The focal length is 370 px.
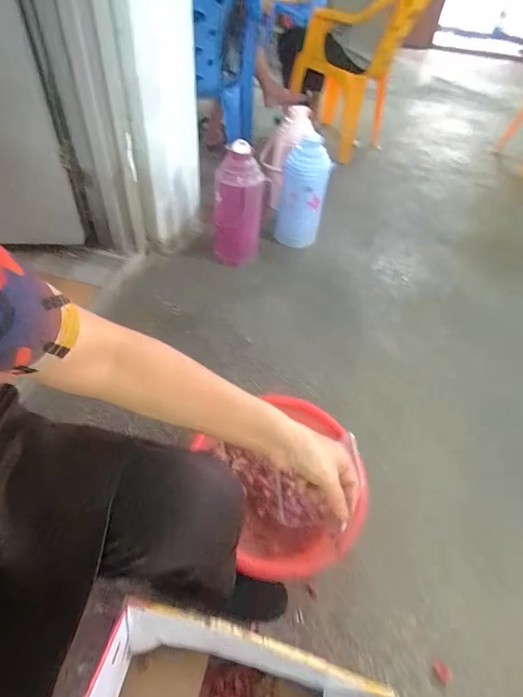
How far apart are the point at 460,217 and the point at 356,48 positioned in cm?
86.8

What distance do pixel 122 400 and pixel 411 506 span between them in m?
0.690

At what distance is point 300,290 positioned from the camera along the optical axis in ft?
4.016

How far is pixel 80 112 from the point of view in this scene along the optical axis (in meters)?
0.932

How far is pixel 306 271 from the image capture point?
4.218ft

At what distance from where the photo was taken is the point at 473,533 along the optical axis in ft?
2.548

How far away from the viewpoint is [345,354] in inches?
42.46

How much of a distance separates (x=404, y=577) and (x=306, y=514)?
21.8 centimetres

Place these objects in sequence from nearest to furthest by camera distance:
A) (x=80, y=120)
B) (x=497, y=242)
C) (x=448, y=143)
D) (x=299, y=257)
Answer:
(x=80, y=120) < (x=299, y=257) < (x=497, y=242) < (x=448, y=143)

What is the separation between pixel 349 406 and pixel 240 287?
1.720 feet

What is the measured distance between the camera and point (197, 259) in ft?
4.257

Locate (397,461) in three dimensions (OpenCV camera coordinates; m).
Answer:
(0.308, 0.255, 0.859)

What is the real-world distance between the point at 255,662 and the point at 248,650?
0.026m

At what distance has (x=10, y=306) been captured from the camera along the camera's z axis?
25.2cm

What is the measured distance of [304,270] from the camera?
128.9 cm

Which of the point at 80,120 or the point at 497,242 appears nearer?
the point at 80,120

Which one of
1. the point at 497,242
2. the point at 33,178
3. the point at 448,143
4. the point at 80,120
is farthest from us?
the point at 448,143

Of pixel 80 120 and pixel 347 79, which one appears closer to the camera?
pixel 80 120

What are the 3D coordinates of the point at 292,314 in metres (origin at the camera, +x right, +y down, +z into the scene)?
(0.094, -0.109, 1.162)

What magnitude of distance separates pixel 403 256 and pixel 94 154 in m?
1.124

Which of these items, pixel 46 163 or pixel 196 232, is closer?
pixel 46 163

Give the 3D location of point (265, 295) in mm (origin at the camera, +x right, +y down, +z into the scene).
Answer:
(10, -172, 1199)

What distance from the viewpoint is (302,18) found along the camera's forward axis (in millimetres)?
2033
